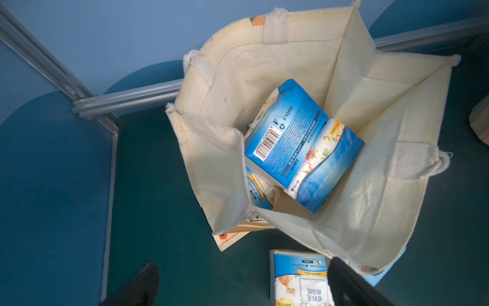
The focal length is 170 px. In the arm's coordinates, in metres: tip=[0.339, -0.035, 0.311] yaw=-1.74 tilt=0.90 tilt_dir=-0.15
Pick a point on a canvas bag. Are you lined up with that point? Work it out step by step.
Canvas bag: at (265, 66)
Where the gripper would land, going straight down: (246, 248)
Offset right in the picture: about 0.035 m
Offset up in the picture: about 0.236 m
Picture right, in the arm's axes = (cos(yaw), sin(yaw)) = (cos(-1.74), sin(-1.74)) = (-0.168, -0.986)
Picture up, in the arm's axes = (-sin(yaw), cos(yaw)) = (0.986, -0.168)
Move = offset right * picture right + offset up * picture up = 0.035 * (-0.168, -0.986) + 0.236 * (0.986, -0.168) = (0.227, -0.074) m
Goal = tip + move = (0.339, -0.035) + (0.227, -0.074) = (0.566, -0.109) m
Distance to move = sqrt(0.227^2 + (-0.074)^2) = 0.239 m
Lined up (within 0.02 m)? 0.239 >= 0.02, so no
